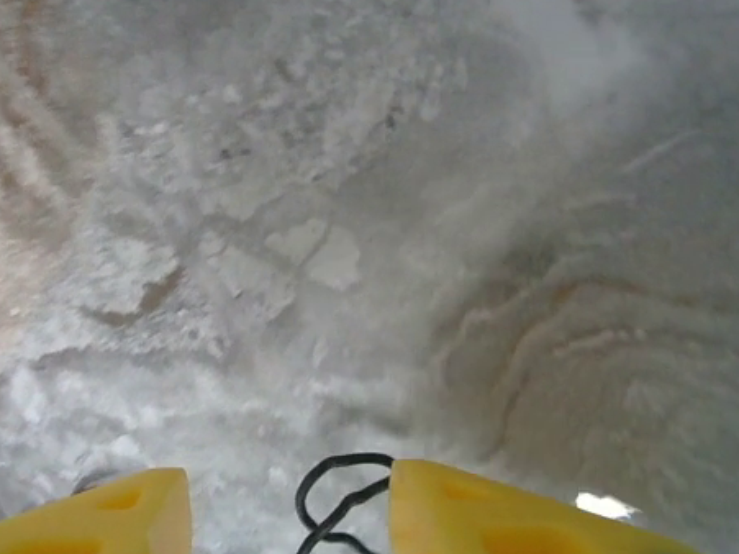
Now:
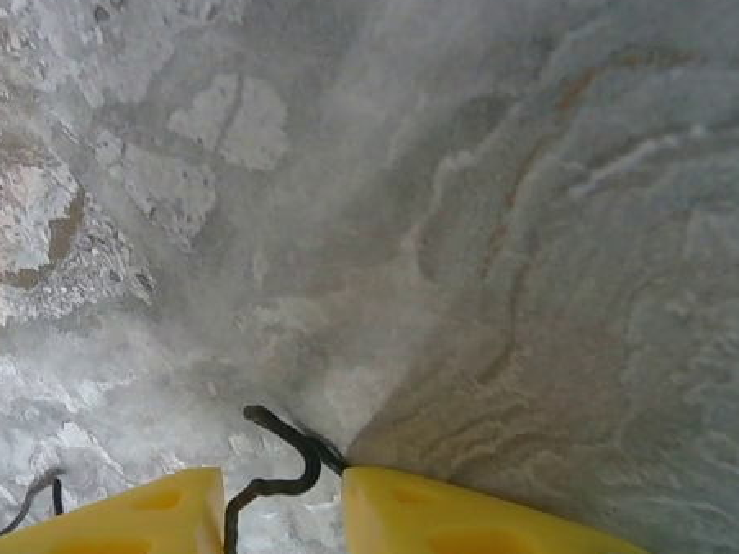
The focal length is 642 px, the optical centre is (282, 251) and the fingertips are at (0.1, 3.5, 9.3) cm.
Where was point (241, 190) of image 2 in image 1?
[315, 298]
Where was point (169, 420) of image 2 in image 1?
[218, 448]
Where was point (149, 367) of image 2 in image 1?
[209, 406]
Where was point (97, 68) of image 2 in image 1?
[214, 188]
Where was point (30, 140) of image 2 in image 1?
[143, 222]
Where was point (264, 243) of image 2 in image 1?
[326, 337]
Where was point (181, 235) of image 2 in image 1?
[258, 317]
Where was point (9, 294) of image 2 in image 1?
[93, 327]
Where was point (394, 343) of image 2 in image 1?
[415, 424]
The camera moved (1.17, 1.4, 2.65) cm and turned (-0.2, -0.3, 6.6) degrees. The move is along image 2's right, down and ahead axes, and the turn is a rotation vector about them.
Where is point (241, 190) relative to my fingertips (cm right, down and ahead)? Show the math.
Match in image 1: (315, 298)
Lens distortion: small
Corrected for the turn = (315, 298) rotated by (0.2, 0.3, -6.6) degrees = (323, 291)
Parallax in y = 291 − 190 = 101 px
Pixels from centre = 291 − 251 = 40 px
Depth = (focal length × move down − pixels from centre × move ahead) / parallax = (642 × 1.4 − 40 × 2.65) / 101 = (898.8 − 106) / 101 = 792.8 / 101 = 7.8 cm
Right of the camera = (x − centre x) × depth / focal length = (241 − 282) × 7.8 / 642 = -0.5 cm
Down from the camera = (y − centre y) × depth / focal length = (190 − 251) × 7.8 / 642 = -0.7 cm
Offset = (right, down, depth) − fingertips = (-0.5, -0.7, 7.8) − (0.1, 3.5, 9.3) = (-0.6, -4.2, -1.5) cm
If I closed now, would that point be between the fingertips? no
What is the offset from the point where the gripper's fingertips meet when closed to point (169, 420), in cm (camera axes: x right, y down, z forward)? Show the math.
Match in image 1: (218, 448)
Lens distortion: small
Corrected for the turn = (218, 448) rotated by (0.2, 0.3, -6.6) degrees = (244, 451)
Parallax in x = 244 − 169 = 75 px
Pixels from centre = 244 − 282 = -38 px
Depth = (focal length × move right − pixels from centre × move ahead) / parallax = (642 × 1.17 − (-38) × 2.65) / 75 = (751.14 − (-100.7)) / 75 = 851.84 / 75 = 11.4 cm
Right of the camera = (x − centre x) × depth / focal length = (169 − 282) × 11.4 / 642 = -2.0 cm
Down from the camera = (y − centre y) × depth / focal length = (420 − 251) × 11.4 / 642 = 3.0 cm
Offset = (right, down, depth) − fingertips = (-2.0, 3.0, 11.4) − (0.1, 3.5, 9.3) = (-2.1, -0.5, 2.1) cm
If I closed now, would that point be between the fingertips? no
